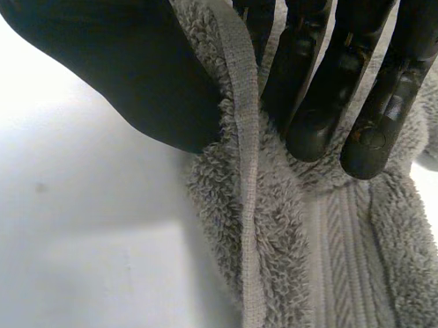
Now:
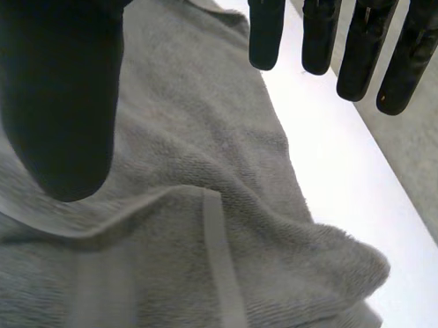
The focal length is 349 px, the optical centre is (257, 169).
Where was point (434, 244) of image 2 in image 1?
out of view
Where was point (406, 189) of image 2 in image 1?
out of view
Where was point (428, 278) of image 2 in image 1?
out of view
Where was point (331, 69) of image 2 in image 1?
out of view
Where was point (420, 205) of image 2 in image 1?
out of view
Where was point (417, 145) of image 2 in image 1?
out of view
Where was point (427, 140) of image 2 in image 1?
out of view
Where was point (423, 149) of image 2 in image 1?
out of view
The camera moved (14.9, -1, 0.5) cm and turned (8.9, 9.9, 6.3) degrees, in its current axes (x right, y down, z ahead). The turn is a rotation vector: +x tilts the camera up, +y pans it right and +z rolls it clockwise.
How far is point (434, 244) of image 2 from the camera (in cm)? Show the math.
In image 1: out of view, so can't triangulate
Depth: about 57.6 cm
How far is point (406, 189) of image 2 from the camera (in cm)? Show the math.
In image 1: out of view, so can't triangulate
Depth: about 61.6 cm
